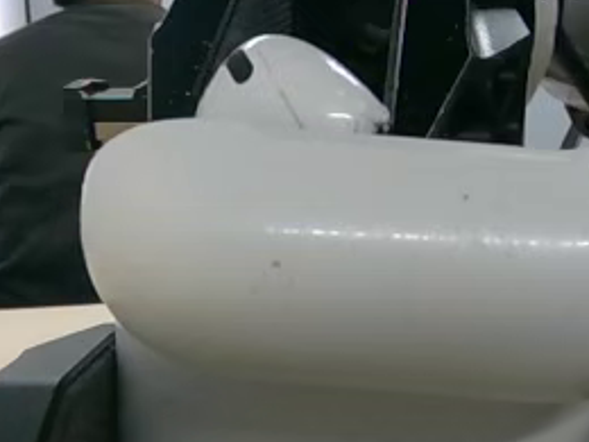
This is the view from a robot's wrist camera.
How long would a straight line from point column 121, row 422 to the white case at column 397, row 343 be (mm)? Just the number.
34
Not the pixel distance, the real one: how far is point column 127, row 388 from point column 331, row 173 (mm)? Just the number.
32
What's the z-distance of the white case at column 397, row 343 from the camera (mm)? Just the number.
72
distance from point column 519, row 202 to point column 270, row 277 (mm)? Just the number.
22
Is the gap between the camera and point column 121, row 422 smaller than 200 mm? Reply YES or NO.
YES
